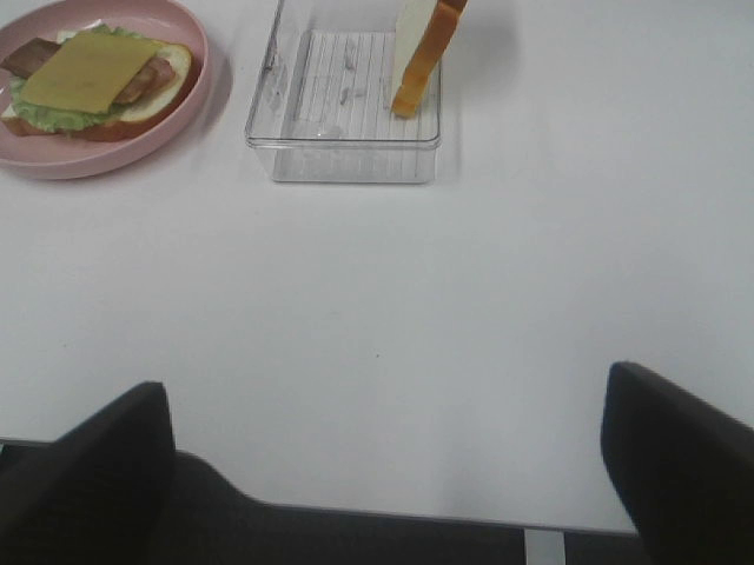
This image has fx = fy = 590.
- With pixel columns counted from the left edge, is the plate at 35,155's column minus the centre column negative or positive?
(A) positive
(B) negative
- B
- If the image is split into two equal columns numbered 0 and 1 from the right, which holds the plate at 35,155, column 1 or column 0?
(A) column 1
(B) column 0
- A
